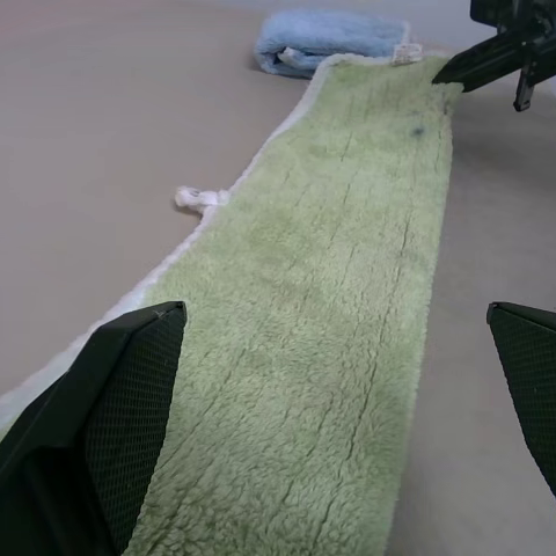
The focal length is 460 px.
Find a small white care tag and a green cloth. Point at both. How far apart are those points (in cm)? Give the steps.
Small white care tag: pixel (407, 52), depth ≈ 39.5 cm
Green cloth: pixel (304, 284), depth ≈ 19.6 cm
Offset in the image plane ≈ 22.2 cm
Depth offset = 39.5 - 19.6 = 19.9 cm
Straight-line distance = √(offset in the image plane² + depth offset²) = √(22.2² + 19.9²) = 29.8 cm
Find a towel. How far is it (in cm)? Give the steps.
Location: (298, 39)
Edge pixels: (256, 44), (403, 44)
Apparent span = 403 - 256 = 147 px
Real span ≈ 13.8 cm
Distance = focal length × real span / apparent span = 460 × 13.8 / 147 = 43.2 cm
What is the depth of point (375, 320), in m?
0.187
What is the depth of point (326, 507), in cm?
12.4
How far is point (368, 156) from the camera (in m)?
0.298
